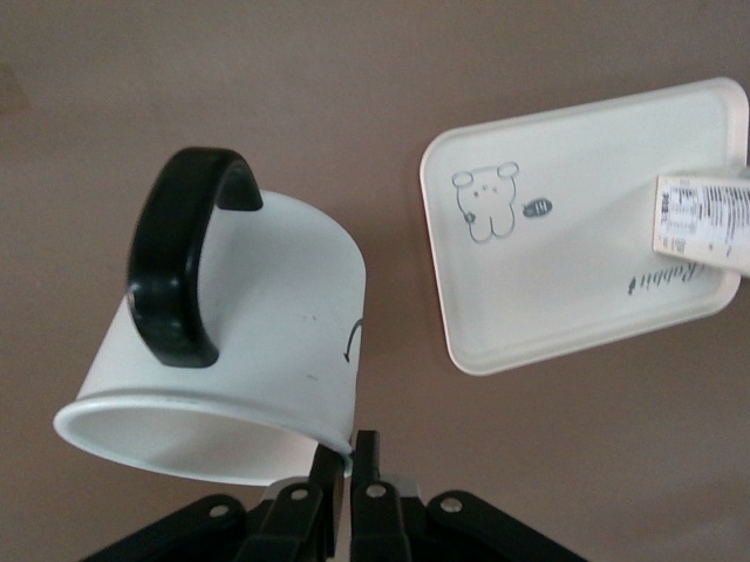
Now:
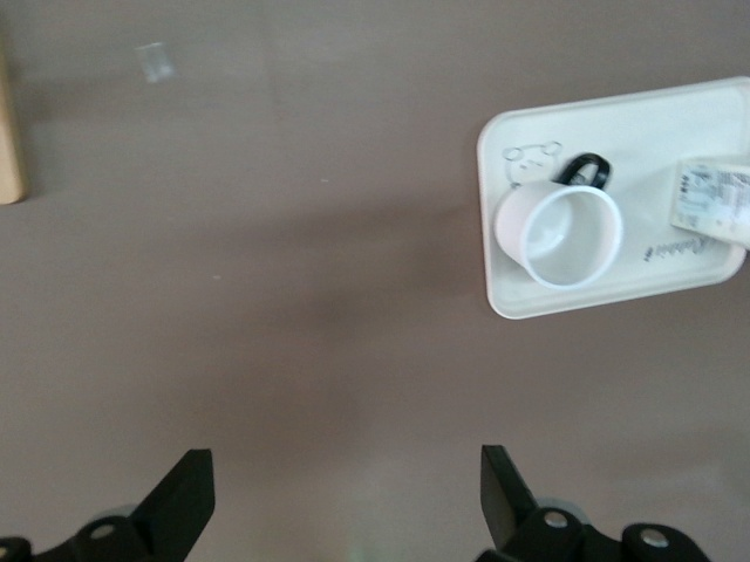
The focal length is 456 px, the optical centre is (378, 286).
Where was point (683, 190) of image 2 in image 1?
[665, 210]
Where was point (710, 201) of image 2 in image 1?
[698, 222]
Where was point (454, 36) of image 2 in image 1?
[378, 45]
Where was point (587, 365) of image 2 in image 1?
[573, 420]
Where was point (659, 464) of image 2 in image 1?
[667, 526]
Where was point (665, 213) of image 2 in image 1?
[646, 238]
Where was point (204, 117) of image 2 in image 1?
[73, 156]
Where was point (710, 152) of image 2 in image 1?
[690, 166]
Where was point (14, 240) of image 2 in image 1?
out of view
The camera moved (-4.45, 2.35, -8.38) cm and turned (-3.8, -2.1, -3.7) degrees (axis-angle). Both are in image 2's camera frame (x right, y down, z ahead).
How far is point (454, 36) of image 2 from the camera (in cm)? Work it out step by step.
In image 1: (378, 45)
Lens distortion: small
Without the rotation = (378, 45) rotated by (3.8, 2.1, 3.7) degrees = (412, 6)
Shift in x = 412 - 454 = -42 px
Pixels from centre = 412 - 378 = 34 px
Depth = (focal length * move right - pixels from centre * move ahead) / shift = (456 * (-4.45) - 34 * (-8.38)) / (-42) = (-2029.2 - (-284.92)) / (-42) = -1744.28 / (-42) = 41.5 cm
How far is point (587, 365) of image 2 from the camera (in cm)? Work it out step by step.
In image 1: (573, 420)
Lens distortion: small
Without the rotation = (573, 420) rotated by (3.8, 2.1, 3.7) degrees = (581, 402)
Shift in y = 402 - 365 = 37 px
Pixels from centre = 402 - 286 = 116 px
Depth = (focal length * move down - pixels from centre * move ahead) / shift = (456 * 2.35 - 116 * (-8.38)) / 37 = (1071.6 - (-972.08)) / 37 = 2043.68 / 37 = 55.2 cm
